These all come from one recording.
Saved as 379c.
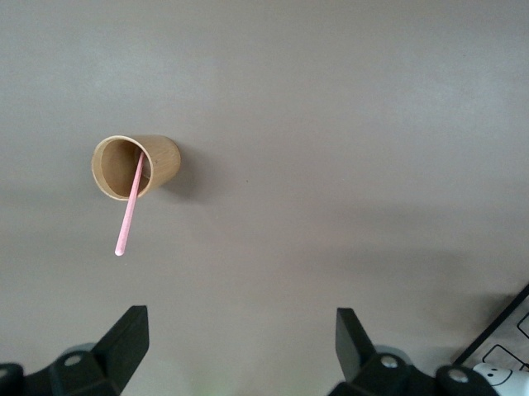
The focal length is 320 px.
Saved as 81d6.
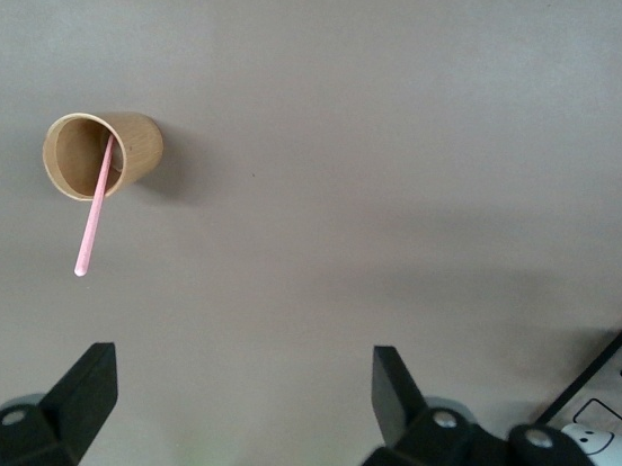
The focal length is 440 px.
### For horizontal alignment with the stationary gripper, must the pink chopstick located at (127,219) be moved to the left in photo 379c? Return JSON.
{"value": false}

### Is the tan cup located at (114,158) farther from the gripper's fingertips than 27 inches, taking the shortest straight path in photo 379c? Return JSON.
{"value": false}

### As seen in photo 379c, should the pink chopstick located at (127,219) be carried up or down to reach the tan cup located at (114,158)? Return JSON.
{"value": "up"}

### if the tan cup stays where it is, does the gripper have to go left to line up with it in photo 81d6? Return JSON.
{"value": true}

